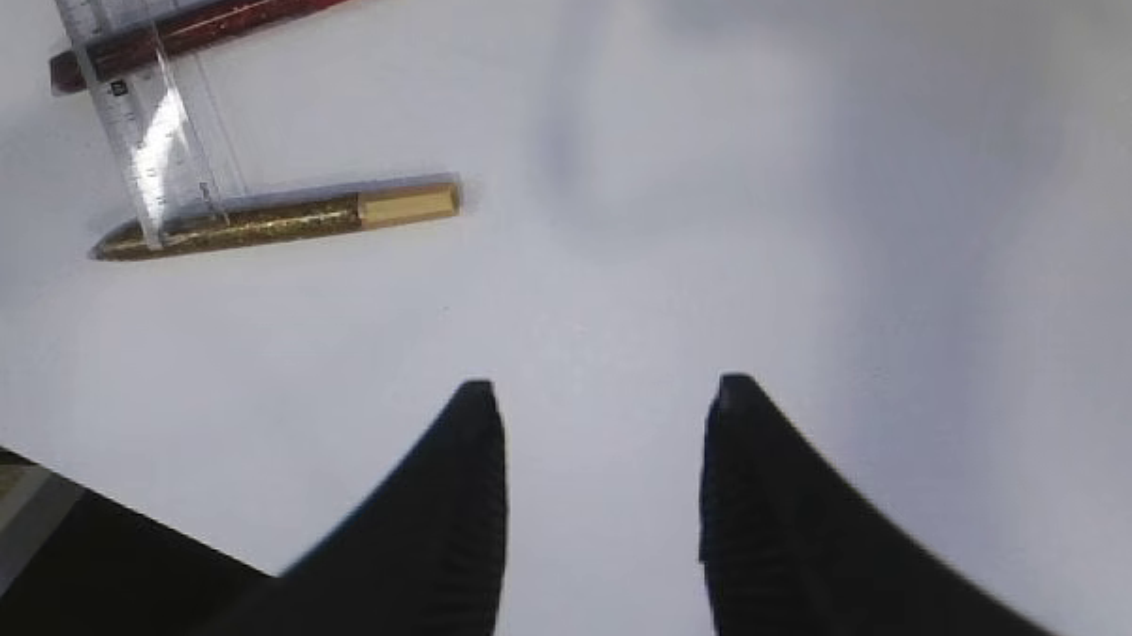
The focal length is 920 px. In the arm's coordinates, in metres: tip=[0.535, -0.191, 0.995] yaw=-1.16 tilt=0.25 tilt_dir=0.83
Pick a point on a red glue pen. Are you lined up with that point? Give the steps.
Red glue pen: at (215, 21)
Spot straight below the gripper: (646, 167)
Offset right in the image ≈ -0.145 m
Offset up in the image ≈ 0.049 m
Image right, in the arm's axes = (cos(yaw), sin(yaw)) = (cos(-1.16), sin(-1.16)) = (0.399, -0.917)
Image up, in the arm's axes = (-sin(yaw), cos(yaw)) = (0.917, 0.399)
Move = offset right × image right + offset up × image up = -0.145 × (0.399, -0.917) + 0.049 × (0.917, 0.399) = (-0.013, 0.153) m
Goal = tip + move = (0.535, -0.191) + (-0.013, 0.153) = (0.522, -0.038) m
Distance to move = √((-0.013)² + 0.153²) = 0.154 m
Lined up (within 0.02 m)? 0.154 ≥ 0.02, so no
